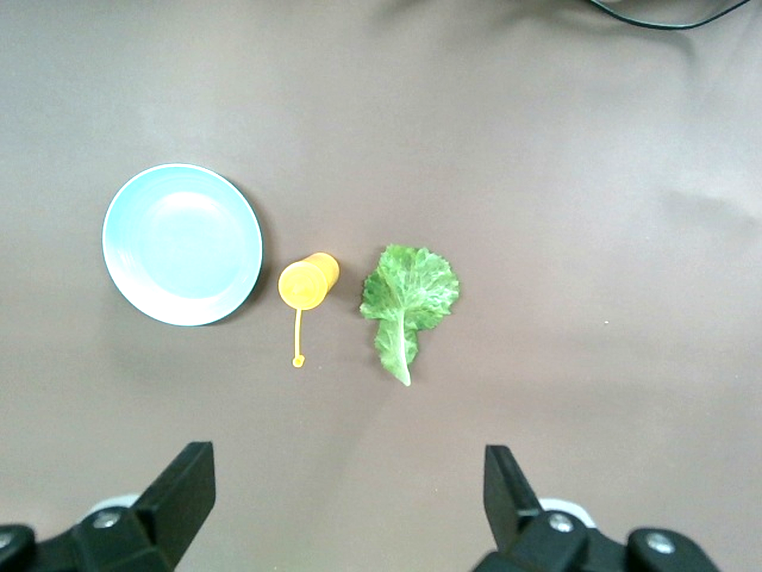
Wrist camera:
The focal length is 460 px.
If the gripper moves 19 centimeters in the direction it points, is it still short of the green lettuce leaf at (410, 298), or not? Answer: yes
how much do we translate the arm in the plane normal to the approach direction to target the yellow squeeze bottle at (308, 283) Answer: Go 5.9 centimeters to the left and 3.1 centimeters up.
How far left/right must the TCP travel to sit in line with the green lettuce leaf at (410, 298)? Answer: Close to 4.7 centimeters to the right.
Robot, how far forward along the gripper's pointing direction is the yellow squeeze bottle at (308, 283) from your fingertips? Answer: Around 28.9 centimeters to go.
